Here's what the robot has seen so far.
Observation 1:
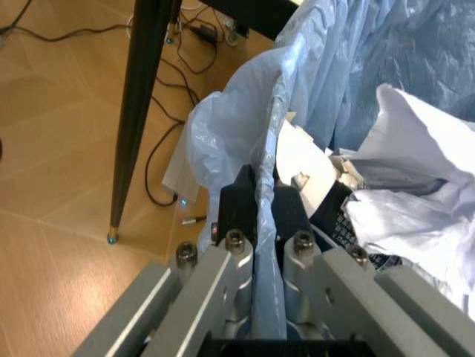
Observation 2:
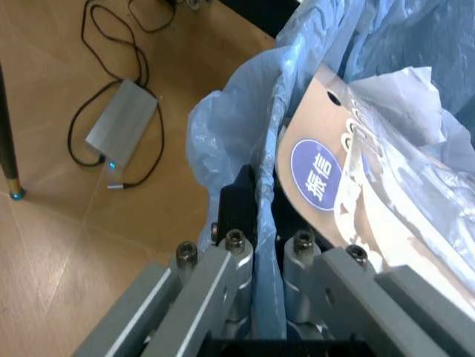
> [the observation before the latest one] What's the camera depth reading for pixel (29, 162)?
~78.6 cm.
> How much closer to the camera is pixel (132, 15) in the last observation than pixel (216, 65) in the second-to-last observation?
17.6 cm.
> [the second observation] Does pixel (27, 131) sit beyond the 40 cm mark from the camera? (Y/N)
Y.
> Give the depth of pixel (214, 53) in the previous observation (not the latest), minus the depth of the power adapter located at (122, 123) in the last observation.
40.4 cm.
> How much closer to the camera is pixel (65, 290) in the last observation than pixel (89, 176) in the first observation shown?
15.1 cm.
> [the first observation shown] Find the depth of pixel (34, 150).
~80.3 cm.
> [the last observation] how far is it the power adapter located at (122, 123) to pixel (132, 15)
~44.9 cm.
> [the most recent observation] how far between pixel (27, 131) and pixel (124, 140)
~28.4 cm.
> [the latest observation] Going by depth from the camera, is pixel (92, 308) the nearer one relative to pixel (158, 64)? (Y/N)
Y.
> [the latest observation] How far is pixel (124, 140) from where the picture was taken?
~85.2 cm.
